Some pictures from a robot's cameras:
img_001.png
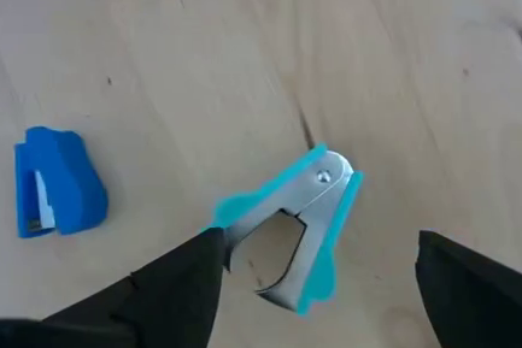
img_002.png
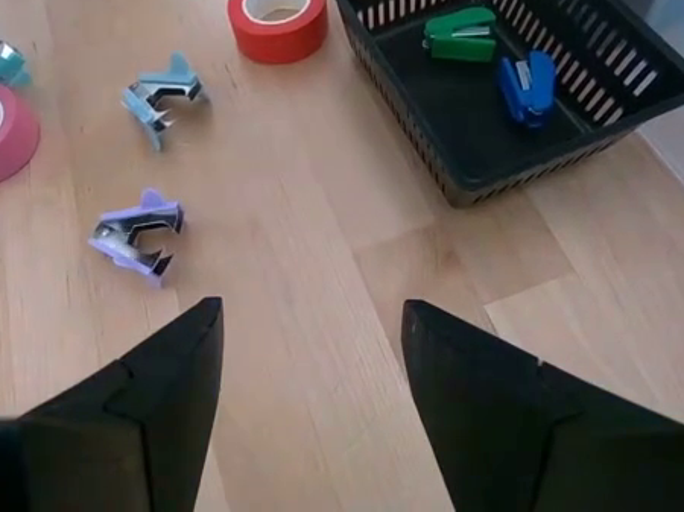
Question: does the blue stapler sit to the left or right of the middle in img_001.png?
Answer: left

